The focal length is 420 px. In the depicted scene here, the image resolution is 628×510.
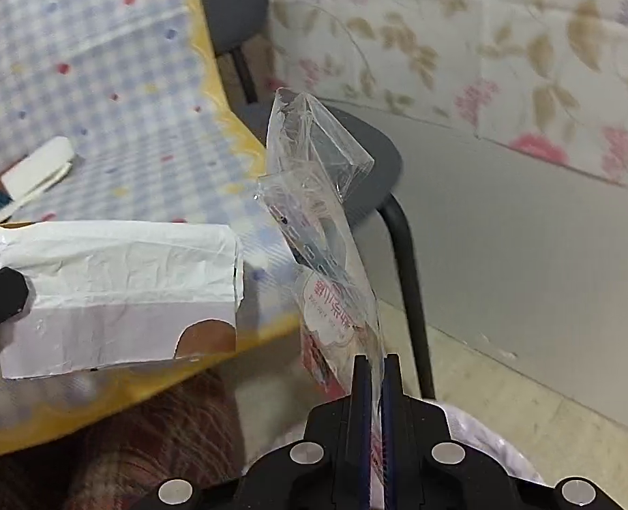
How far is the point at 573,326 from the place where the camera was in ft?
1.741

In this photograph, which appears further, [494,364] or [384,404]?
[494,364]

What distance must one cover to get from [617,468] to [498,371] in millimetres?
286

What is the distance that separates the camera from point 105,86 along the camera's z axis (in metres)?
0.504

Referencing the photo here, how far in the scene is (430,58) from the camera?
0.495 m

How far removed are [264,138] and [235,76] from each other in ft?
0.759

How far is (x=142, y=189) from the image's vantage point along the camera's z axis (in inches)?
15.02

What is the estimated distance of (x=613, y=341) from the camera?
1.587 ft

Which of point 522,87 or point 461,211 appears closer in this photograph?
point 522,87

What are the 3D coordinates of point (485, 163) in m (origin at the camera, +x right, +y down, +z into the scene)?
(0.226, -0.124, 0.518)

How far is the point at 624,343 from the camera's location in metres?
0.470

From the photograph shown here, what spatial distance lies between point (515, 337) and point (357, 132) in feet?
1.504

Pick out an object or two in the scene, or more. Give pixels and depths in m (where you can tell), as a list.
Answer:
- pink liner (477,431): 0.334 m
- clear plastic wrapper (320,209)

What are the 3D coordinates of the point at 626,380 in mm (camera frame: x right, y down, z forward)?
(470, 192, 490)

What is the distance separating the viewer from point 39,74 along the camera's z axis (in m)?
0.454

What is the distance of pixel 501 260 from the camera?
580mm

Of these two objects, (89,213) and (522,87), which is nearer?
(89,213)

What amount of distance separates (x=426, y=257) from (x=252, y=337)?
0.466 metres
